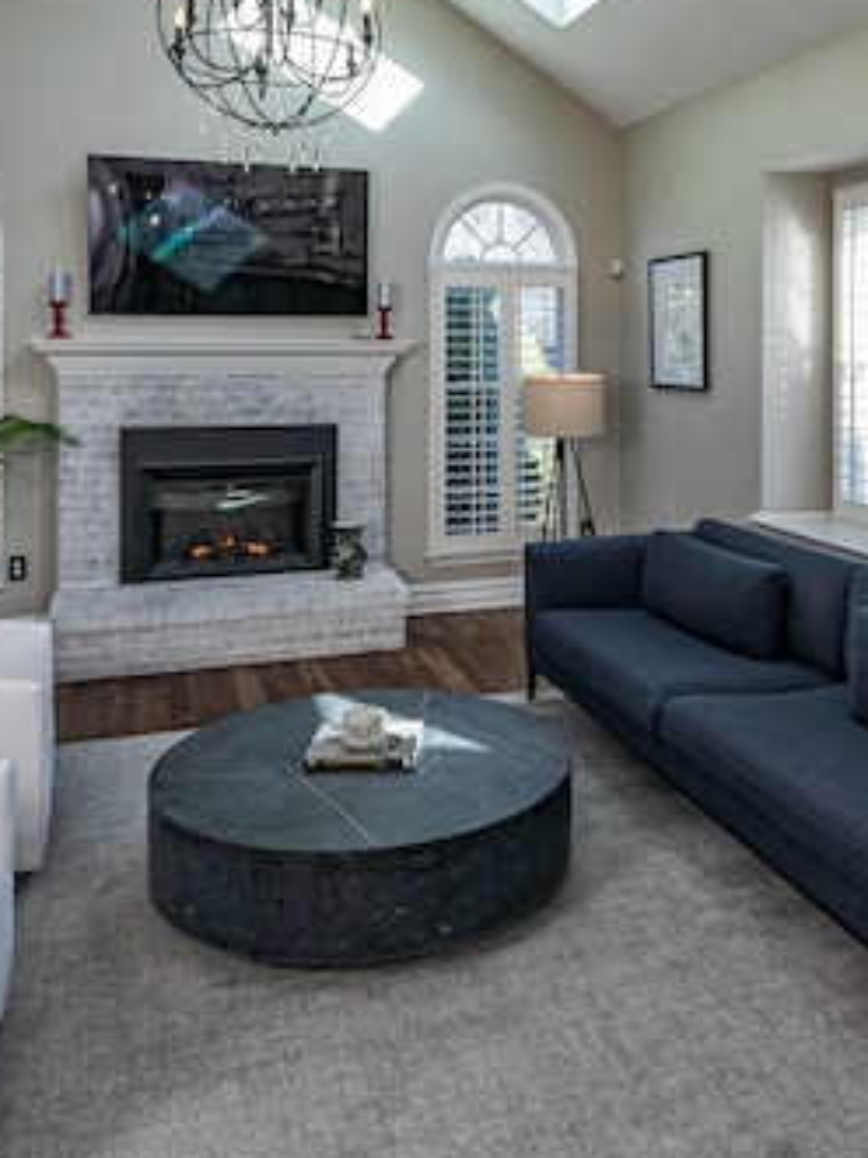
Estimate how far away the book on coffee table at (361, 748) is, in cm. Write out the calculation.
Endpoints: (308, 742), (422, 742)
Physical size ≈ 31.5 cm
Apparent size = 422 − 308 = 114 px
Focal length ≈ 1250 px
Depth = focal length × physical size / apparent size = 1250 × 31.5 / 114 = 345.4 cm
